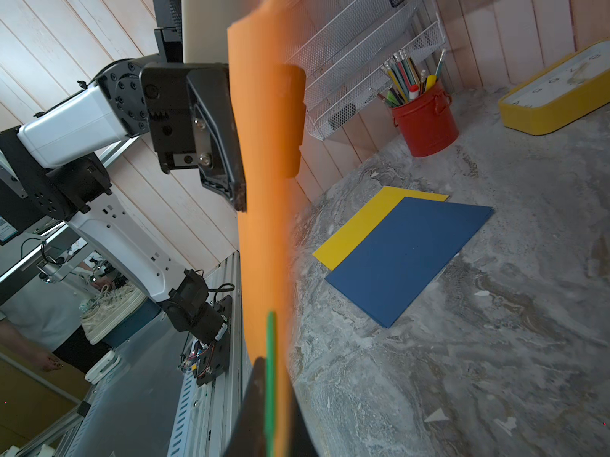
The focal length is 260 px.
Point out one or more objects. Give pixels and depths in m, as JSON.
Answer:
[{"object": "green paperclip", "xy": [270, 356], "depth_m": 0.081}]

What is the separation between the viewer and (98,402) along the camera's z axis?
24.69 inches

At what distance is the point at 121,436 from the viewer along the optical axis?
476 mm

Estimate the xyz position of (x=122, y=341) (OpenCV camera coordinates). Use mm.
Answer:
(-635, 365, 813)

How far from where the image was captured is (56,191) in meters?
0.316

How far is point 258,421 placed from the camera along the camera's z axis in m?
0.064

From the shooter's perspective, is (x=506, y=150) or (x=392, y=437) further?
(x=506, y=150)

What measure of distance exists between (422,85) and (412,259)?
1.006ft

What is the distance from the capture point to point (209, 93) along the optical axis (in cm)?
12.3

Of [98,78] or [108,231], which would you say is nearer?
[98,78]

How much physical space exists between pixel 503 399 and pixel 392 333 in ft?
0.358

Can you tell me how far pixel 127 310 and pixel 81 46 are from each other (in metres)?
0.707

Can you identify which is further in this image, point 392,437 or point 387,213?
point 387,213

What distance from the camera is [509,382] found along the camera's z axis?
24.4cm

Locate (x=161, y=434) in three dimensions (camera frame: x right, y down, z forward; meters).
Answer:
(-0.251, 0.336, 0.419)

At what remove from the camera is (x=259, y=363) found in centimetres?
8.5

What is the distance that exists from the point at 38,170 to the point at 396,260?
1.703 ft

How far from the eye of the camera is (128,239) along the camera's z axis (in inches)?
15.19
